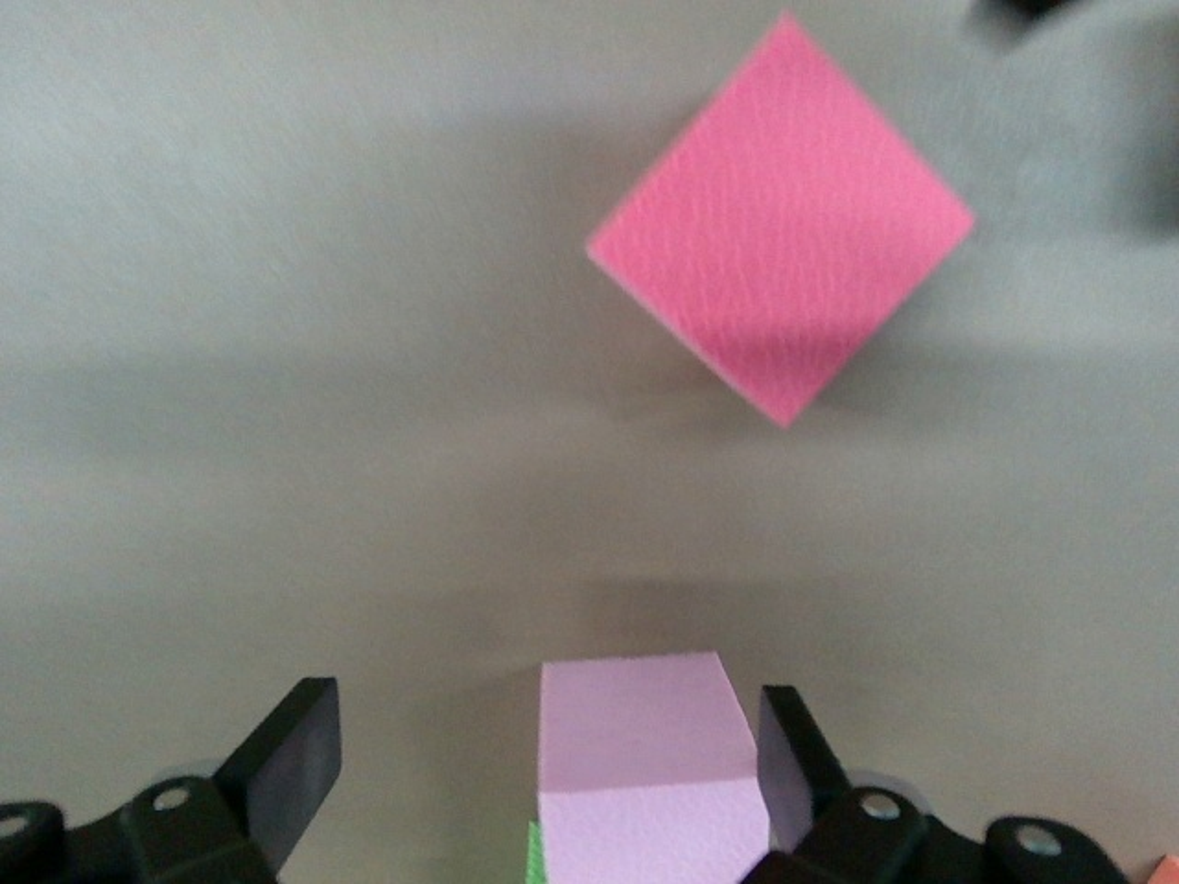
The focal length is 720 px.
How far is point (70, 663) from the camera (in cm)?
23.0
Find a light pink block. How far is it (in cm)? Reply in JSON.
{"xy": [647, 765], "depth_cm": 18.1}
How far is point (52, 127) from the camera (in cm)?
19.2
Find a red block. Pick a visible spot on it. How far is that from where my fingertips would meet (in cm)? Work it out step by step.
Where the fingertips would meet: at (550, 719), depth ≈ 16.4 cm
Red block: at (783, 221), depth ≈ 14.8 cm
Forward = object depth - fingertip depth = 14.8 - 16.4 = -1.6 cm
Right of the fingertips ≈ 5.0 cm
Down from the fingertips ≈ -11.0 cm
Distance = √(forward² + right² + down²) = √((-1.6)² + 5.0² + (-11.0)²) = 12.2 cm
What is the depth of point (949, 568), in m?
0.234
